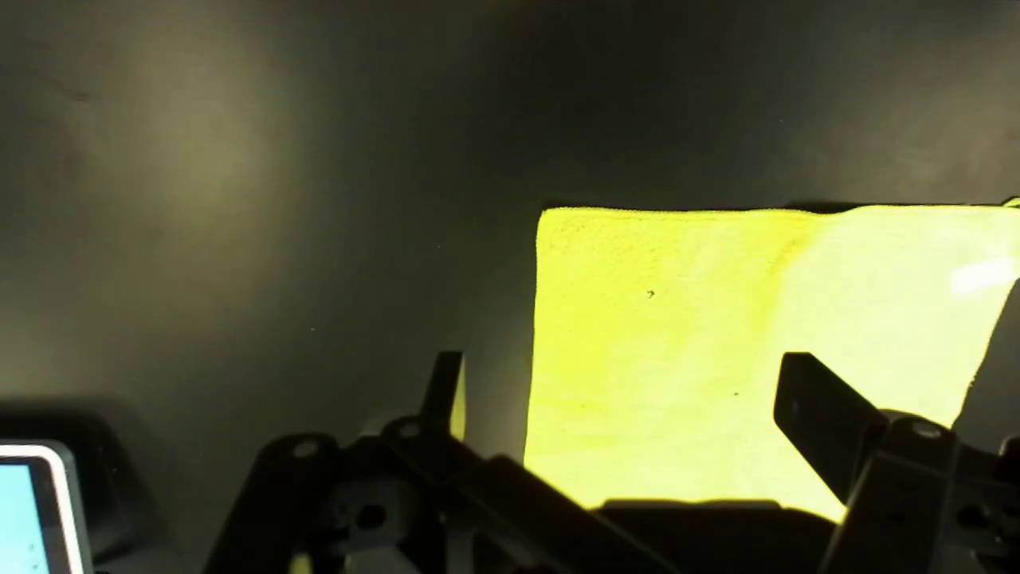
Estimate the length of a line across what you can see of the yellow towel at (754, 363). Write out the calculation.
True span ≈ 31.2 cm
Endpoints: (534, 363), (979, 363)
Apparent span = 979 - 534 = 445 px
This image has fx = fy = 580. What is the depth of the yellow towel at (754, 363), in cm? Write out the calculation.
Distance from the camera = focal length * true span / apparent span = 580 * 31.2 / 445 = 40.7 cm
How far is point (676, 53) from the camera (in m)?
0.341
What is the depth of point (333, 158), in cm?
38.1
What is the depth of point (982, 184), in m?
0.360
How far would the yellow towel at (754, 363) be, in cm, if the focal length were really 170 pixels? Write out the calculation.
Distance from the camera = focal length * true span / apparent span = 170 * 31.2 / 445 = 11.9 cm
